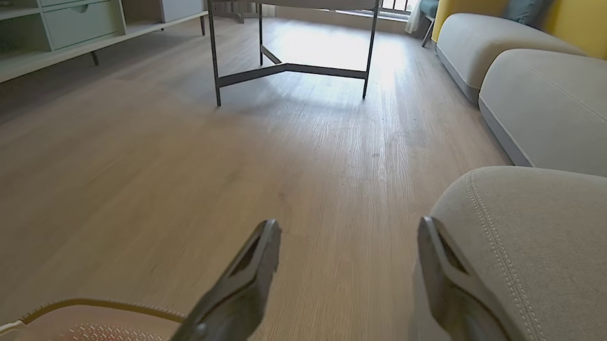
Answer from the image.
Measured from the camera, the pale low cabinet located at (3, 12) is 48.0 inches away.
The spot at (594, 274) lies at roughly 11.5 inches from the camera.
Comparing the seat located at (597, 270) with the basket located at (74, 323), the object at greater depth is the basket.
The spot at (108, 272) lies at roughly 29.8 inches from the camera.
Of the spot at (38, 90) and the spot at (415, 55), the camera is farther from the spot at (415, 55).
